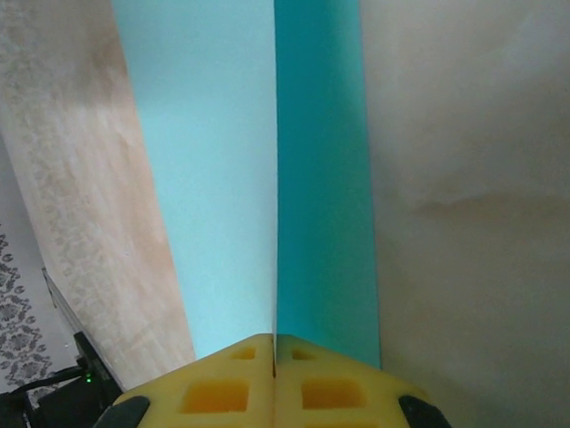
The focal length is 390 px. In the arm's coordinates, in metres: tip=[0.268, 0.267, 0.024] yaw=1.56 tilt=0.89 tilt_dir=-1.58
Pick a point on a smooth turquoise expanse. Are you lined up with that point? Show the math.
Smooth turquoise expanse: at (327, 302)
Going straight down, the gripper lands at: (302, 336)
Error right in the image ≈ 0.006 m
Error up in the image ≈ 0.014 m
Image right, in the arm's axes = (cos(yaw), sin(yaw)) = (cos(1.56), sin(1.56)) = (0.011, 1.000)
Image up, in the arm's axes = (-sin(yaw), cos(yaw)) = (-1.000, 0.011)
Move = error right × image right + error up × image up = 0.006 × (0.011, 1.000) + 0.014 × (-1.000, 0.011) = (-0.014, 0.006) m
New position = tip + move = (0.268, 0.267) + (-0.014, 0.006) = (0.254, 0.273) m
Distance to move = √((-0.014)² + 0.006²) = 0.015 m
Lined up (within 0.02 m)? 0.015 < 0.02, so yes
